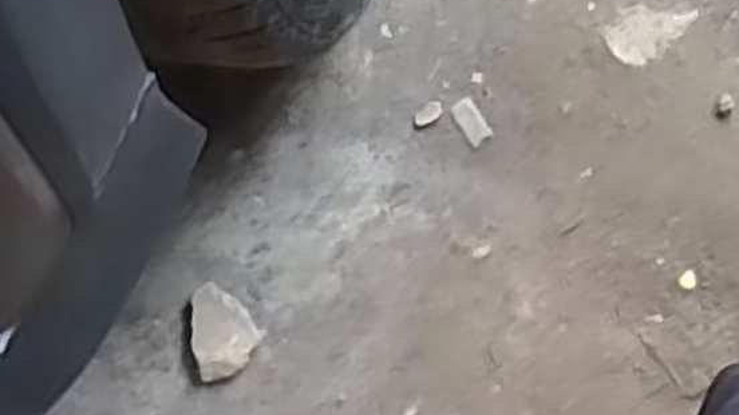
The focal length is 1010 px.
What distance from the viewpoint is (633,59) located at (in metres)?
0.786

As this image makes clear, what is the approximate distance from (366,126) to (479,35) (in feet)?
0.387

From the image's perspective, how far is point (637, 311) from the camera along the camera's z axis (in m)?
0.748

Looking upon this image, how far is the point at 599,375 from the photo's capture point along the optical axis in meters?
0.737

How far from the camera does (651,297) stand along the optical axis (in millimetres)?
750

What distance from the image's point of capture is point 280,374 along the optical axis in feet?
2.458

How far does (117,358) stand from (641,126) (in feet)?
1.424

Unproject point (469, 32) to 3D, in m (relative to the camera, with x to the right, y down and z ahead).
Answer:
(0.080, -0.141, 0.803)

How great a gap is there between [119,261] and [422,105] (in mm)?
358

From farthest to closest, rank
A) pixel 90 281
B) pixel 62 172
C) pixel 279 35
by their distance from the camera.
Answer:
pixel 279 35 → pixel 90 281 → pixel 62 172

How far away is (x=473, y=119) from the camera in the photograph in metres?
0.785

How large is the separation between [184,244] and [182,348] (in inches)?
3.05

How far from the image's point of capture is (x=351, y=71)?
2.623 ft

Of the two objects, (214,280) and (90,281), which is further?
(214,280)

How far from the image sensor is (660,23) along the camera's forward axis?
2.606ft

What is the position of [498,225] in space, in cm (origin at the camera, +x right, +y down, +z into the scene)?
(9.9, 1.4, 76.3)

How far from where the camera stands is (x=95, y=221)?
0.459 metres

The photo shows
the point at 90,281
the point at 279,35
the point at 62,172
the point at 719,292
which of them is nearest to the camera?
the point at 62,172

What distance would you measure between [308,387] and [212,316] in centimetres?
8.7

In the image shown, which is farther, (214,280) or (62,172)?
(214,280)

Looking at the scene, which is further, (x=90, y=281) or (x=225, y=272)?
(x=225, y=272)

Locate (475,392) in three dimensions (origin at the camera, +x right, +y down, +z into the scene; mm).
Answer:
(78, 136, 737)

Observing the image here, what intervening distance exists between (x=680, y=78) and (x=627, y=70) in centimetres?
4.3
